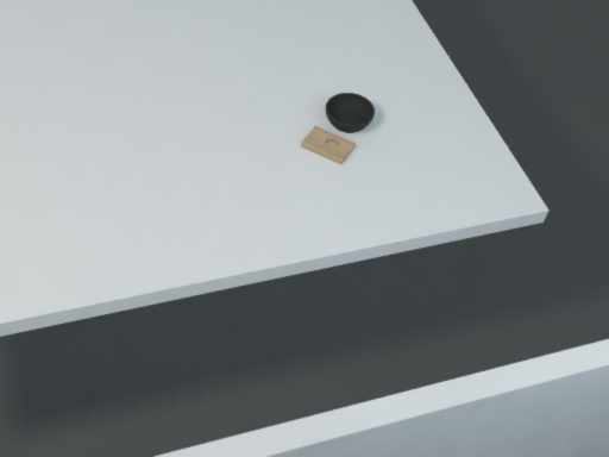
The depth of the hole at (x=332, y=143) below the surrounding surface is 6 millimetres.
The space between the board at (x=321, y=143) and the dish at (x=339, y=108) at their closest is 10 millimetres.
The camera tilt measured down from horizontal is 51 degrees.
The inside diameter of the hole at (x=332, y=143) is 21 millimetres.
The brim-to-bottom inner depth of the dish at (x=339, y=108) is 23 millimetres.
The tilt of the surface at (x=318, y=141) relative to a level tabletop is 1 degree.
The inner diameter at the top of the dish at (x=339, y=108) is 67 millimetres.
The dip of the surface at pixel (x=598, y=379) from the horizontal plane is 90 degrees.
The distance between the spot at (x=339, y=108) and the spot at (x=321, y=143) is 86 millimetres.
